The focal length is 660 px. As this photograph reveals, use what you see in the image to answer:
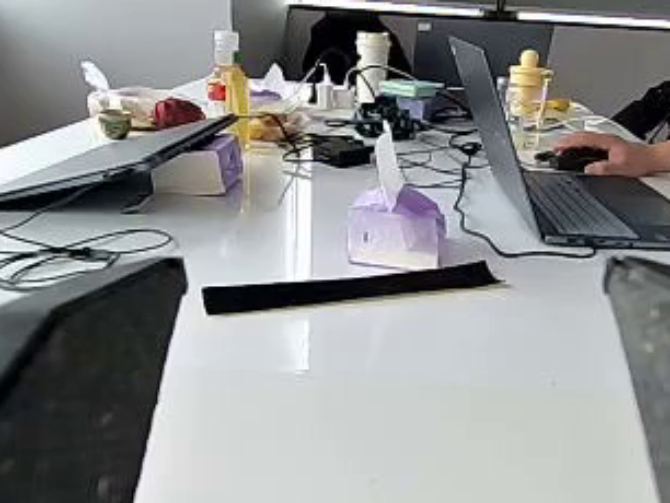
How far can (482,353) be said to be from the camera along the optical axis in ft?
1.697

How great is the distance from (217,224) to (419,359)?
0.365 metres

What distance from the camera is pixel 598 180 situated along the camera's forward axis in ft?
3.279

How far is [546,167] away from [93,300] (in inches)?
42.14

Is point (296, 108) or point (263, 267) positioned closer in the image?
point (263, 267)

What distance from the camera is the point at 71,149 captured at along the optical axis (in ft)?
3.620

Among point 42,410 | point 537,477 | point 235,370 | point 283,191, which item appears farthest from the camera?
point 283,191

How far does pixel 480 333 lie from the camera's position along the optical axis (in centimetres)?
54.5

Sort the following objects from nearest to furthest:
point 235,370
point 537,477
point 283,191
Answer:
point 537,477 → point 235,370 → point 283,191

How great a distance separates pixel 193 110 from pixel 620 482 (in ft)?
3.277

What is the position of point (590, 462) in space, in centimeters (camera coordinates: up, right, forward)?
(-12.9, 15.6, 39.3)

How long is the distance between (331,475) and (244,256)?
1.137 feet

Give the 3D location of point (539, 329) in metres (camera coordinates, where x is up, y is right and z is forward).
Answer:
(-0.067, 0.175, 0.554)

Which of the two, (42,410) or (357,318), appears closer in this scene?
(42,410)

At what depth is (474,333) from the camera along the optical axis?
0.545 metres

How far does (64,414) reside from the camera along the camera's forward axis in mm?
75

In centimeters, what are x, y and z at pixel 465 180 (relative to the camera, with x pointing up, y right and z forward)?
(10.9, 19.9, 99.5)

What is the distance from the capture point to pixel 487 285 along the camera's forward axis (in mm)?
636

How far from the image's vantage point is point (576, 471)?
38.5cm

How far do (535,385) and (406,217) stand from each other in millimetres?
244

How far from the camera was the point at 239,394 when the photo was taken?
1.523 ft

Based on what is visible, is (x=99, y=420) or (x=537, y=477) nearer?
(x=99, y=420)

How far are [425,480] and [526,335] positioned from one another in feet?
0.676
